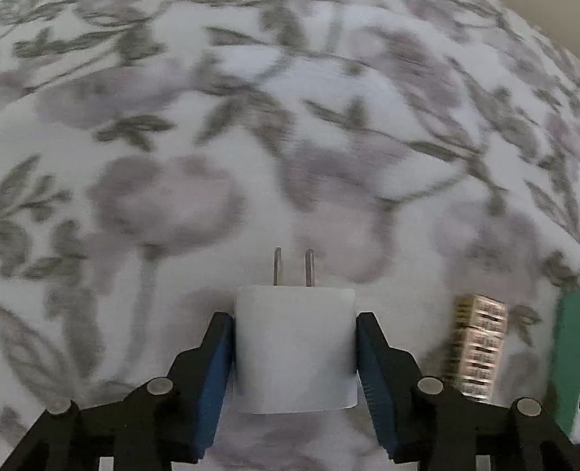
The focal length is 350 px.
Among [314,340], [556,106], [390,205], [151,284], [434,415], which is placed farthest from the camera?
[556,106]

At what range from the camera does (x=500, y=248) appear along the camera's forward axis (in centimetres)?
15.6

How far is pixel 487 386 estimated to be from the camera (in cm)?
12.3

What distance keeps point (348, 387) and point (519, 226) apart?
128mm

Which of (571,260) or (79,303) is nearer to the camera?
(79,303)

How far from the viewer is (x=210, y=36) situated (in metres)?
0.17

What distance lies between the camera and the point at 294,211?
0.479ft

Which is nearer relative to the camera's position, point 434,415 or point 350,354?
point 434,415

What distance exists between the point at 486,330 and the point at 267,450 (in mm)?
106

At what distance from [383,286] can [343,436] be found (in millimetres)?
67

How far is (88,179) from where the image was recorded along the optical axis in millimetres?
135

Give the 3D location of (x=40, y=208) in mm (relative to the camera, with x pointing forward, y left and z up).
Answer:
(128, 115, 12)

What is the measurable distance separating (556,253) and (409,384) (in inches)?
5.82

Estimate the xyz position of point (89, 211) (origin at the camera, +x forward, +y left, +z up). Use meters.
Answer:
(0.132, 0.088, 0.010)

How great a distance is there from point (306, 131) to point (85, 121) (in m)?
0.11

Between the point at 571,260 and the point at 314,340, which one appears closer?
the point at 314,340

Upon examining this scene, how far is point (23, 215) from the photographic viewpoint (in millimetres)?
125

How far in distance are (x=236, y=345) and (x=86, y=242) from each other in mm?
79

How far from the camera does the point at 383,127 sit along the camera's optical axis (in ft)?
0.53

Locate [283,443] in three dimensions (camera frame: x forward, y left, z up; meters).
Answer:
(0.120, 0.003, -0.083)

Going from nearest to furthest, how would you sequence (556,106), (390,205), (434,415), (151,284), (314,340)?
(434,415)
(314,340)
(151,284)
(390,205)
(556,106)

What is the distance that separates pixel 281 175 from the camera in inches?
5.86

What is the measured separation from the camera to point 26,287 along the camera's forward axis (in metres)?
0.12
